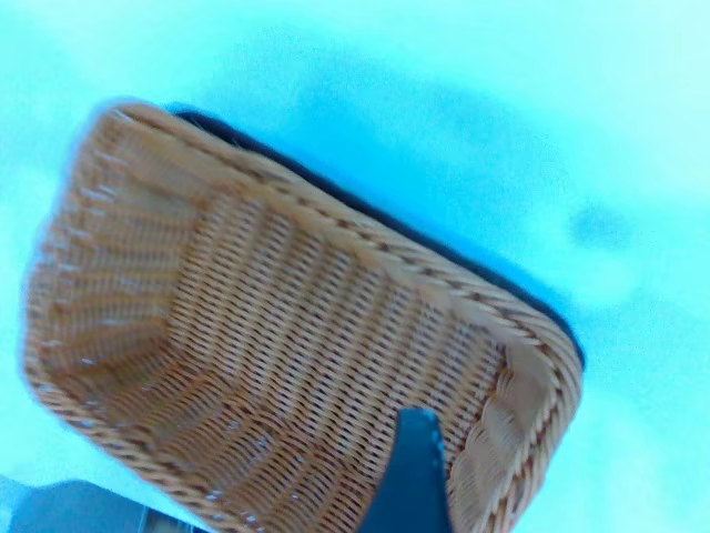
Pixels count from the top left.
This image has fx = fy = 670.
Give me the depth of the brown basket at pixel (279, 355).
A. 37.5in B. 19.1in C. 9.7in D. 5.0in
B.
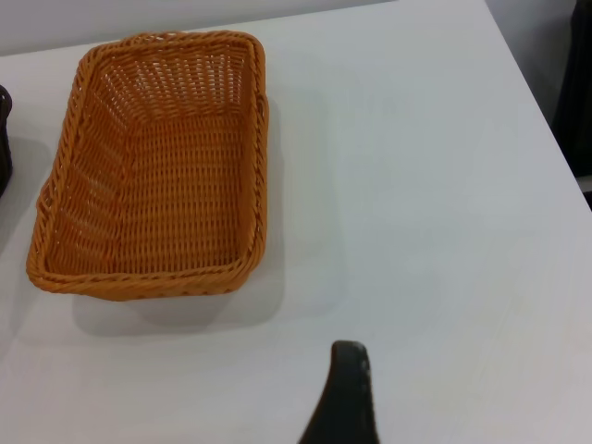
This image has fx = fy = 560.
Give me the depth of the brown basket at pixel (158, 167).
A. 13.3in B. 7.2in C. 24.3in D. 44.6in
C.
